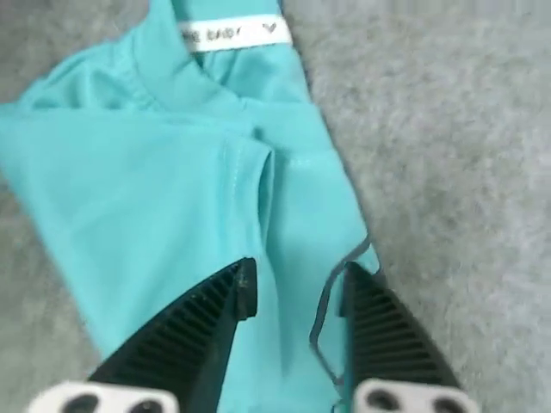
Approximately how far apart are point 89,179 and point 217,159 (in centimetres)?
4.8

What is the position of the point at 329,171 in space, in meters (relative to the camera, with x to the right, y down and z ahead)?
(0.020, -0.016, 0.172)

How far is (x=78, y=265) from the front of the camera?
15.2cm

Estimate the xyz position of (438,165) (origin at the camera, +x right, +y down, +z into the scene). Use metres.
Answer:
(0.074, -0.020, 0.187)

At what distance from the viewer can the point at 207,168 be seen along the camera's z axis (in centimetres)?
15.5

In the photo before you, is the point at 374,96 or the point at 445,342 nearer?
the point at 374,96

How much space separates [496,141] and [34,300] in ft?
0.726

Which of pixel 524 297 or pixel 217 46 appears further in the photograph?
pixel 524 297

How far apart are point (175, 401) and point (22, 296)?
0.406 ft

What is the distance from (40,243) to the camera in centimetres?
15.8

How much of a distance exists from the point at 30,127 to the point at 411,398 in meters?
0.152

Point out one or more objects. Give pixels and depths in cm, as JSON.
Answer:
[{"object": "collar label", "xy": [232, 33], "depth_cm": 15.8}]

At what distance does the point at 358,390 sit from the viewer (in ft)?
0.248

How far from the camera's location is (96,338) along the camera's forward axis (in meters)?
0.162

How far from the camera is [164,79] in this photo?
15.5 centimetres

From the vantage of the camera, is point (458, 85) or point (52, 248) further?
point (458, 85)

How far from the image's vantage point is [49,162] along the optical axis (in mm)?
143

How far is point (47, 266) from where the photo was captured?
16.0cm
